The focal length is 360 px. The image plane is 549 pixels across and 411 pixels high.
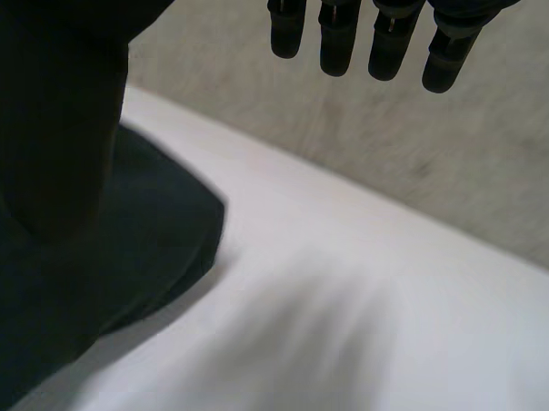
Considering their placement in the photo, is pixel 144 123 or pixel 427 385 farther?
pixel 144 123

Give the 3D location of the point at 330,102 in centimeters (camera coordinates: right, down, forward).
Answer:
(9.9, -18.3, 63.1)

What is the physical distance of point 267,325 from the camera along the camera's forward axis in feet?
0.839

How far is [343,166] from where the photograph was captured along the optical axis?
64.7 cm

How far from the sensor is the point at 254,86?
0.698 metres

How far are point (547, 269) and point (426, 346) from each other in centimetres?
37.0

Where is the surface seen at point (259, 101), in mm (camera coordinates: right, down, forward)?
(-29, -206, 700)

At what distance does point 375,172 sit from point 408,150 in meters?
0.066

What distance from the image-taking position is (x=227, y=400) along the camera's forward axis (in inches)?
7.74

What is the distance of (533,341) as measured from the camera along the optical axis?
336mm

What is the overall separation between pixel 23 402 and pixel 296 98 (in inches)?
23.39

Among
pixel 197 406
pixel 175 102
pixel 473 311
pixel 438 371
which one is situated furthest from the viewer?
pixel 175 102

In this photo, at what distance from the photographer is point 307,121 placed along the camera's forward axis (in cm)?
66.0

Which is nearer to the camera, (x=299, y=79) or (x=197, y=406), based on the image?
(x=197, y=406)

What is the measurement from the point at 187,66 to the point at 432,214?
0.576 m

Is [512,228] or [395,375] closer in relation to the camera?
[395,375]

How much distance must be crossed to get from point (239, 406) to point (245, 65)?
2.075ft

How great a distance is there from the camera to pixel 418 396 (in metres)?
0.234

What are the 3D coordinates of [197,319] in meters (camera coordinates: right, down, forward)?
(-0.052, 0.078, 0.243)

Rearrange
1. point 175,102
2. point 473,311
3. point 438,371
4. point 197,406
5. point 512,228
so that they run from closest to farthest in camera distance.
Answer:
point 197,406
point 438,371
point 473,311
point 512,228
point 175,102

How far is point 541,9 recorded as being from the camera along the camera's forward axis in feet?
1.516

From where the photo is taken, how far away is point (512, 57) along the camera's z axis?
488mm

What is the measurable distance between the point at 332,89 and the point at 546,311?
441 mm
